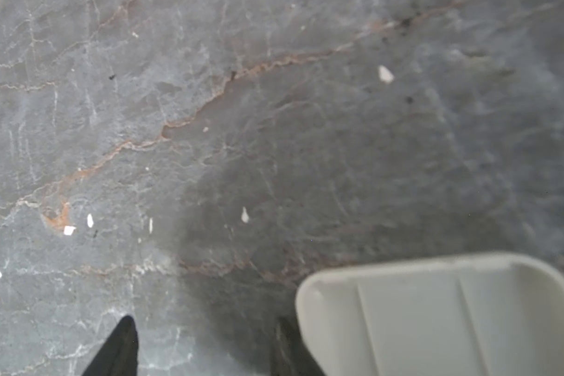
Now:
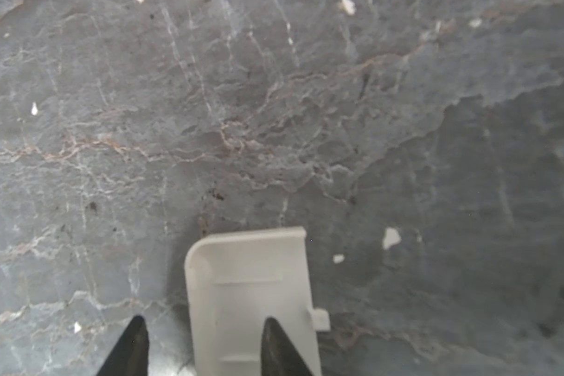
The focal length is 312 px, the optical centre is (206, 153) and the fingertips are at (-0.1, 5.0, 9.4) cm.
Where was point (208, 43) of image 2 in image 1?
[518, 134]
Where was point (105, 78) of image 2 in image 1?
[341, 181]
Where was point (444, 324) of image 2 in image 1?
out of view
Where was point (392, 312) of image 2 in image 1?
out of view
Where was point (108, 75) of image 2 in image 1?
[346, 178]
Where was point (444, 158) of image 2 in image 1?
out of view
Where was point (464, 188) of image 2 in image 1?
out of view
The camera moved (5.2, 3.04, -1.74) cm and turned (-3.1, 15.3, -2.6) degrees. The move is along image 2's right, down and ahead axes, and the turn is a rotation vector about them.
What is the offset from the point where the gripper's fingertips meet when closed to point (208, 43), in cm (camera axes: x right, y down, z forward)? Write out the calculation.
In image 1: (518, 134)
Lens distortion: small
Without the rotation = (518, 134) rotated by (3.1, -15.3, 2.6) degrees = (385, 132)
Disparity in x = 385 − 208 = 177 px
Pixels from centre = 385 − 206 = 179 px
Depth = (focal length × move right − pixels from centre × move ahead) ÷ disparity = (312 × 5.2 − 179 × (-1.74)) ÷ 177 = (1622.4 − (-311.46)) ÷ 177 = 1933.86 ÷ 177 = 10.9 cm
Right of the camera ≈ 0.1 cm
Down from the camera ≈ -3.6 cm
Offset = (right, down, depth) − fingertips = (0.1, -3.6, 10.9) − (-0.1, 5.0, 9.4) = (0.2, -8.6, 1.5) cm
Would closing now pinch that exact spot? no
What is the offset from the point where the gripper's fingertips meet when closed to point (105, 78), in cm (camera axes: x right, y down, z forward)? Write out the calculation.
In image 1: (341, 181)
Lens distortion: small
Without the rotation = (341, 181) rotated by (3.1, -15.3, 2.6) degrees = (249, 166)
Disparity in x = 249 − 105 = 144 px
Pixels from centre = 249 − 206 = 43 px
Depth = (focal length × move right − pixels from centre × move ahead) ÷ disparity = (312 × 5.2 − 43 × (-1.74)) ÷ 144 = (1622.4 − (-74.82)) ÷ 144 = 1697.22 ÷ 144 = 11.8 cm
Right of the camera ≈ -3.8 cm
Down from the camera ≈ -2.6 cm
Offset = (right, down, depth) − fingertips = (-3.8, -2.6, 11.8) − (-0.1, 5.0, 9.4) = (-3.7, -7.6, 2.4) cm
Would closing now pinch that exact spot? no
